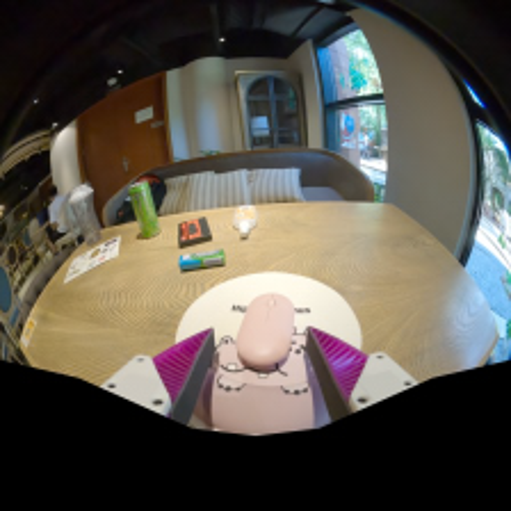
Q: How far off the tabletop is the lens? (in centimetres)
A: 20.8
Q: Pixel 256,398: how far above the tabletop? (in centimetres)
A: 1.6
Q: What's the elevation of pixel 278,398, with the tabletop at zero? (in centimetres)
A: 1.5
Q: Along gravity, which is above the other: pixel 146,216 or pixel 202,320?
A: pixel 146,216
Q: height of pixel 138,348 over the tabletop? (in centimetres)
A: 0.0
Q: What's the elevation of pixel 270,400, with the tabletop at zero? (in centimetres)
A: 1.6
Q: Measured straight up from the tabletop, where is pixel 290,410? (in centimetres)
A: 1.5
